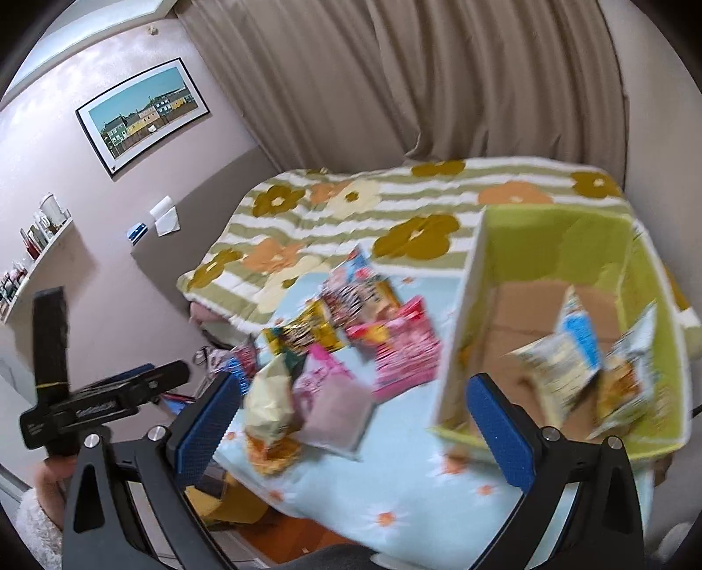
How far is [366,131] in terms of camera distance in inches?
52.37

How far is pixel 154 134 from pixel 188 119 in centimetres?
25.2

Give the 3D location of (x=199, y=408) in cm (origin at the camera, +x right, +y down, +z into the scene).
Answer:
(-5.4, 3.9, 7.8)

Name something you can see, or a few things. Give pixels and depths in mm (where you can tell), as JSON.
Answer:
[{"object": "green cardboard box", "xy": [549, 246], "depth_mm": 314}, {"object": "fluffy white sleeve", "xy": [35, 518]}, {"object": "beige curtain", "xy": [439, 79], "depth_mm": 901}]

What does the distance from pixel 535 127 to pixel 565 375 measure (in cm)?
130.4

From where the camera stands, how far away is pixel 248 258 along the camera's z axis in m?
1.041

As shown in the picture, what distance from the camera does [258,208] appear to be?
133.8cm

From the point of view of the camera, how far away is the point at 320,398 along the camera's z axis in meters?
0.334

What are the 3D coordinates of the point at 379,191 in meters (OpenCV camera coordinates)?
(0.119, -0.489, 1.150)

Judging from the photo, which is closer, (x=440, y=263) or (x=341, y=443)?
(x=341, y=443)

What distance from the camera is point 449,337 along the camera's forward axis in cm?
22.8

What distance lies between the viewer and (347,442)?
29.7 cm

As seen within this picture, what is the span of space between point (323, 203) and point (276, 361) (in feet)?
3.705

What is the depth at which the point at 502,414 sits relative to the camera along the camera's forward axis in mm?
76

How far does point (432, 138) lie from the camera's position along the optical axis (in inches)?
46.66

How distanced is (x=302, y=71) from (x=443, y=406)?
1680mm

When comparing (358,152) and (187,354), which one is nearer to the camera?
(187,354)
